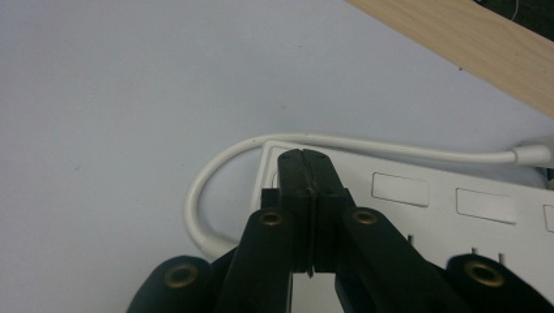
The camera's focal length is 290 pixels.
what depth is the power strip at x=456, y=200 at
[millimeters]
149 millimeters

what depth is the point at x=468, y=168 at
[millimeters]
181 millimeters

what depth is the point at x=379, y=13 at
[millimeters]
257 millimeters

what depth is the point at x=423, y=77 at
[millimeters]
207 millimeters

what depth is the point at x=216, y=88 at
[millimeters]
205 millimeters

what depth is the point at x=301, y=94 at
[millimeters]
202 millimeters

